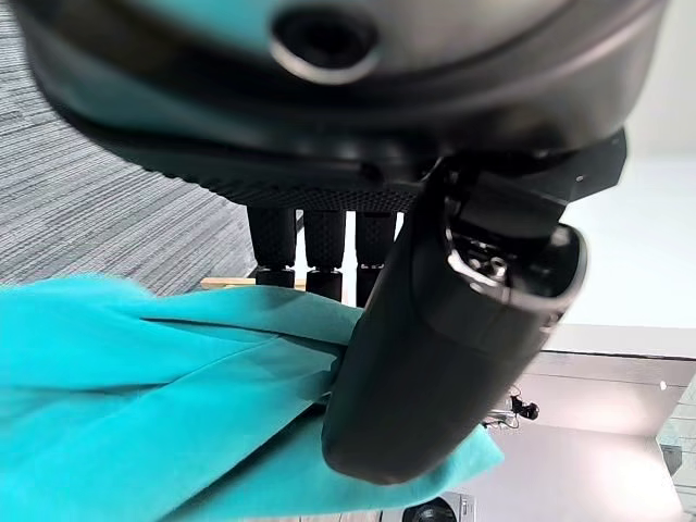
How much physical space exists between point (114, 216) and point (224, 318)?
2.890 feet

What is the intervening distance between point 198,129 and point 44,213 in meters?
0.87

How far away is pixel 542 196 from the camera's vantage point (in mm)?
62

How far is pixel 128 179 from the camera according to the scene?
82.2 centimetres

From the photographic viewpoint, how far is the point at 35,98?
2.133 ft

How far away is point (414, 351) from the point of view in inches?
2.59

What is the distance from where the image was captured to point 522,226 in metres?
0.07

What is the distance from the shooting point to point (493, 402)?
0.07 metres

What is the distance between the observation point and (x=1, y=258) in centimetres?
59.5

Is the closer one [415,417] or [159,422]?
[415,417]

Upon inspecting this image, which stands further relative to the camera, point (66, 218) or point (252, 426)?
point (66, 218)

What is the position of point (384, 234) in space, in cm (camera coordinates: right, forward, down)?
(0.8, 12.4, -1.5)

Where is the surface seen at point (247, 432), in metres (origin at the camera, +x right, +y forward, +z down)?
(-0.036, 0.102, 0.049)

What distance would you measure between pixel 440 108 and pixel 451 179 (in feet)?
0.07

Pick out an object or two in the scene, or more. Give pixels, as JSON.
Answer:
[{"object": "teal cloth", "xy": [163, 392]}]

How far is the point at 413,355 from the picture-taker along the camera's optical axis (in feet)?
0.22

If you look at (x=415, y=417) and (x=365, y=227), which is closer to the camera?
(x=415, y=417)
